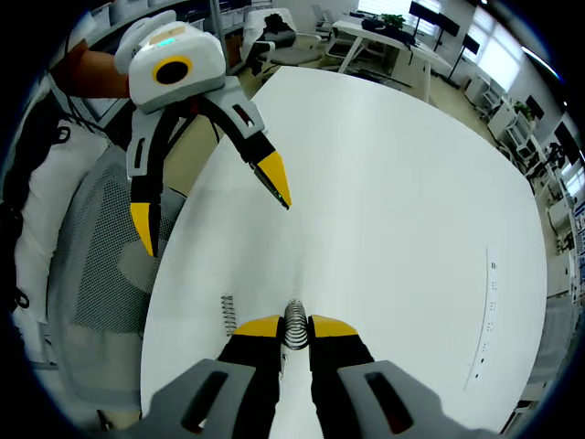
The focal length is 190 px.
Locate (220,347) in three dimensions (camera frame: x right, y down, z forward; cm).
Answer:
(-9.8, 15.7, 20.2)

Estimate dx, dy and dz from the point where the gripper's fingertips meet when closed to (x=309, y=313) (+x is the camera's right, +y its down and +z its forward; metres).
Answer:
(0.012, 0.045, 0.096)

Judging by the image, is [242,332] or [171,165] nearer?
[242,332]

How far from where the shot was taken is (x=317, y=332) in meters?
0.086

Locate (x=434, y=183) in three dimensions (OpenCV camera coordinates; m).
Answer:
(0.269, -0.084, 0.298)

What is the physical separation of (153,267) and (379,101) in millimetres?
620

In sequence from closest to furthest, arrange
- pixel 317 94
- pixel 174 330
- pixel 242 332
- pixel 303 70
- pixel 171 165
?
pixel 242 332 < pixel 174 330 < pixel 317 94 < pixel 303 70 < pixel 171 165

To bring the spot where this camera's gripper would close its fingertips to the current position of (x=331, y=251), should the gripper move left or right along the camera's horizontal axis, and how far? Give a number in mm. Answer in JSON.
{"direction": "right", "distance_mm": 42}

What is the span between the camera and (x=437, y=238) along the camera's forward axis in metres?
0.258

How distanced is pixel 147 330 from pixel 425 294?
427 millimetres

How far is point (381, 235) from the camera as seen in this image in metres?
0.259

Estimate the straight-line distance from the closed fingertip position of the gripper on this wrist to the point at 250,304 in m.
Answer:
0.122

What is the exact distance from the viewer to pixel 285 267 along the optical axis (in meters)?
0.243

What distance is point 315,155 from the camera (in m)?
0.309

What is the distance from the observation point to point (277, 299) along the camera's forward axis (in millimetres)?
228

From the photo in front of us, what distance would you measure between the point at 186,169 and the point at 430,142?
145.6 centimetres

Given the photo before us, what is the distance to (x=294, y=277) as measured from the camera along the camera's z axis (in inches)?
9.37

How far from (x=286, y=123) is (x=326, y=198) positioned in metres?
0.185

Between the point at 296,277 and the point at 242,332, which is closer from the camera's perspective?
the point at 242,332

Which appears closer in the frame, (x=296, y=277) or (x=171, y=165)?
(x=296, y=277)

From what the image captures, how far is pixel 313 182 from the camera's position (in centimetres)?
28.8

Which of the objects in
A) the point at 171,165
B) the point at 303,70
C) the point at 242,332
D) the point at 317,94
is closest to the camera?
the point at 242,332

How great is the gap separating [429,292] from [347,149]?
0.900 ft

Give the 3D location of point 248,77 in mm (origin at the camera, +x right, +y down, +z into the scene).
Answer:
(-577, -1797, 1754)

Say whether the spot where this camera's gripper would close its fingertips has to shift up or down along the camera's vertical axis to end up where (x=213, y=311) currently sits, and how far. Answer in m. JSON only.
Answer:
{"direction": "down", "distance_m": 0.049}

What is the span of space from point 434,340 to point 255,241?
1.026ft

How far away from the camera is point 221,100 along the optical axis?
0.424 feet
